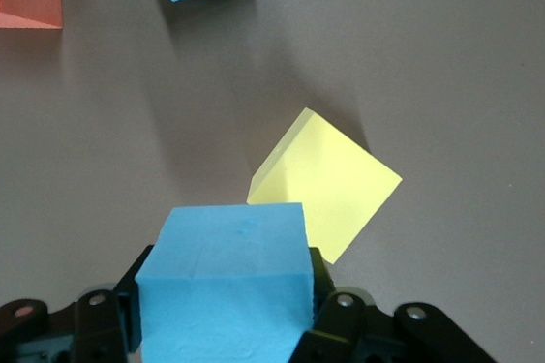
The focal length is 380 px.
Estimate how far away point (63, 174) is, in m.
0.272
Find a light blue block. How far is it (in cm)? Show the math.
Pixel: (226, 277)
Opposite edges: (140, 289), (313, 282)
Size in the image = sqrt((313 - 140)^2 + (289 - 282)^2) = 173 px
Physical size: about 5.7 cm
Depth = focal length * physical size / size in the image = 380 * 5.7 / 173 = 12.5 cm
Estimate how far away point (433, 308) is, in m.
0.105
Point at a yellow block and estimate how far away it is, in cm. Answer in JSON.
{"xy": [316, 167], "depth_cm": 20.4}
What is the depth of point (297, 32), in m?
0.252
